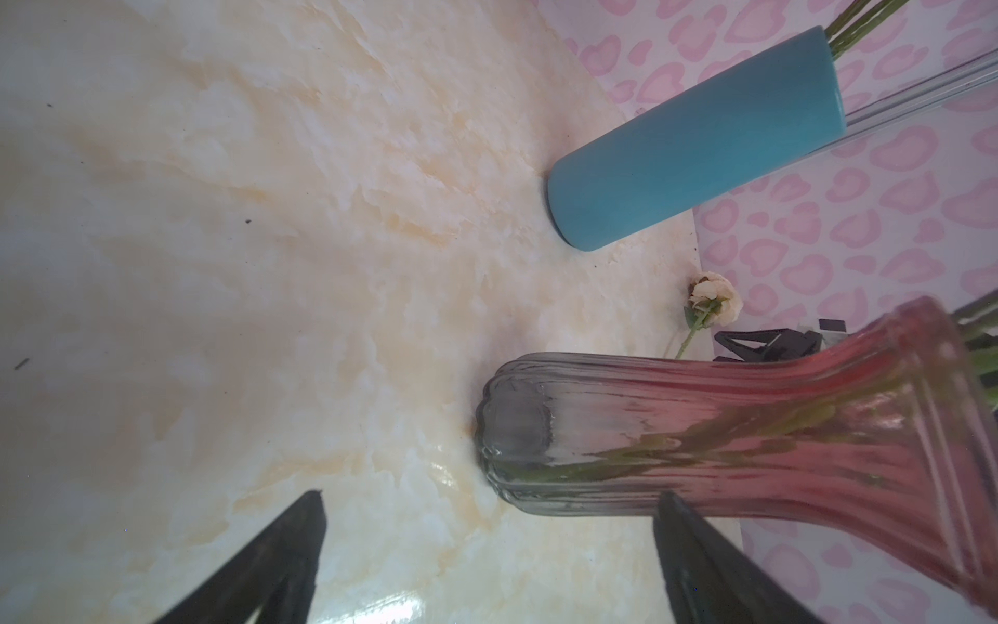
Going 30 centimeters along the direction the fingers point: short of the smooth blue vase at x=764, y=113 still?
no
What planar move lines the claw up with the smooth blue vase at x=764, y=113, no forward motion?
right: 20 centimeters; up: 9 centimeters
